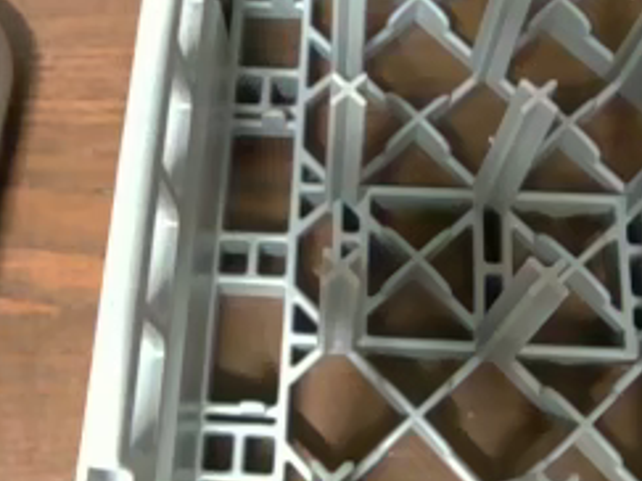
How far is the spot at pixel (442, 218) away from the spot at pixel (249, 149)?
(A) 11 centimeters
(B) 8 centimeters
(B) 8 centimeters
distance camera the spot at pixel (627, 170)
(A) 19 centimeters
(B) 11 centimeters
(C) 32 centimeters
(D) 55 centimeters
(C) 32 centimeters
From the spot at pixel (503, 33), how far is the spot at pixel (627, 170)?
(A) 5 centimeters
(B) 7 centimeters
(B) 7 centimeters
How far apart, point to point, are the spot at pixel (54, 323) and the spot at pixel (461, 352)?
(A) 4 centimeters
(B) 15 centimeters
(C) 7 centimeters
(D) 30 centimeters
(B) 15 centimeters
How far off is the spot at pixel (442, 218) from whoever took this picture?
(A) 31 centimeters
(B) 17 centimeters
(A) 31 centimeters
